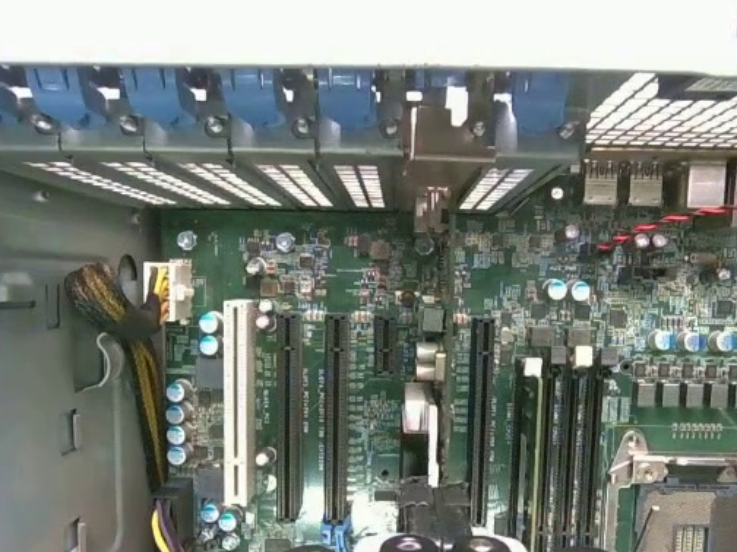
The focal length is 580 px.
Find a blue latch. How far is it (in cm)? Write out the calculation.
Location: (67, 95)
Edges: (34, 98), (104, 98)
Size in pixels = 104 − 34 = 70 px
Physical size ≈ 1.4 cm
Distance = focal length × physical size / size in pixels = 580 × 1.4 / 70 = 11.6 cm
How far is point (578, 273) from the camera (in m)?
0.244
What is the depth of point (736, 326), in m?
0.245
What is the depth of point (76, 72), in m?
0.118
